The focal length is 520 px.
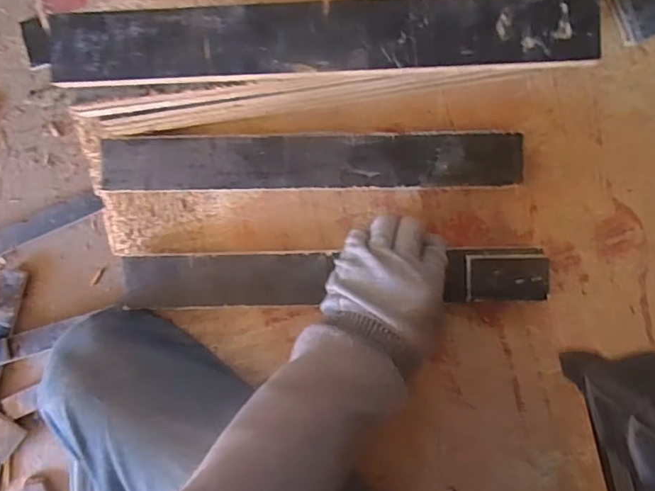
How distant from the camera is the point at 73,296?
116.6 centimetres

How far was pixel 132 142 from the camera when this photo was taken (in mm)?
467

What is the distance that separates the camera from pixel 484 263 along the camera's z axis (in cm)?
44.9

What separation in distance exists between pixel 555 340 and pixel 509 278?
3.10 inches

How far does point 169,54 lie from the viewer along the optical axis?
35.2 cm

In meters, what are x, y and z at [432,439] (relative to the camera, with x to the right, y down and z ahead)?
(0.095, 0.177, 0.483)

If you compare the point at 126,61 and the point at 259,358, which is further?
the point at 259,358

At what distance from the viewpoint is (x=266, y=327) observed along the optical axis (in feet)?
1.58

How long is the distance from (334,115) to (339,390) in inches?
9.67

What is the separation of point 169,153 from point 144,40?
0.13 m

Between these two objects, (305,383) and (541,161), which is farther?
(541,161)

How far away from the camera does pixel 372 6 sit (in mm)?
342

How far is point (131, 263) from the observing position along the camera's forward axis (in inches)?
18.44

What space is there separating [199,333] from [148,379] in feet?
0.24

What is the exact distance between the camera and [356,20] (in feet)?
1.13

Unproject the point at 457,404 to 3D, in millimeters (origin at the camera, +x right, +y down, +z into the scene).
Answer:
(119, 145, 484)

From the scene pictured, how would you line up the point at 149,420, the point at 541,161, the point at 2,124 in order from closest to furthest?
the point at 149,420, the point at 541,161, the point at 2,124

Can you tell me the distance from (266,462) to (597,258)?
1.114ft

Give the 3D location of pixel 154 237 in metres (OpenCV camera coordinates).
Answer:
(-0.161, -0.007, 0.485)

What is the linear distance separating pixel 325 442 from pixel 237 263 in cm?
19.0

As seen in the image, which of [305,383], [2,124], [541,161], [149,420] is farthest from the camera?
[2,124]

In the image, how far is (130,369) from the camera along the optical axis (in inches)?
16.82
